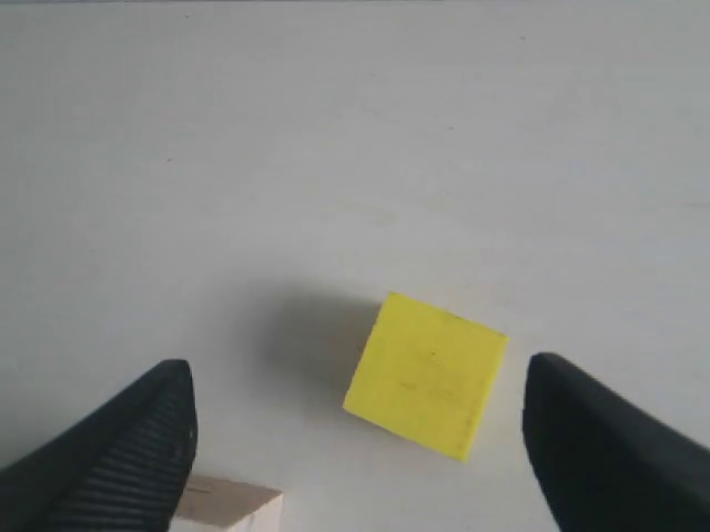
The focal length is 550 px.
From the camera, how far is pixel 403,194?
Maybe 34.4 centimeters.

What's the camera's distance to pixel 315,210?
Pixel 315,210 sits about 35.3 centimeters away.

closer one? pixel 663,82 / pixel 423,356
Pixel 423,356 is closer to the camera.

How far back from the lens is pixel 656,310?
I'd estimate 29.9 centimeters.

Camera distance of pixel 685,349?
Pixel 685,349 sits about 29.1 centimeters away.

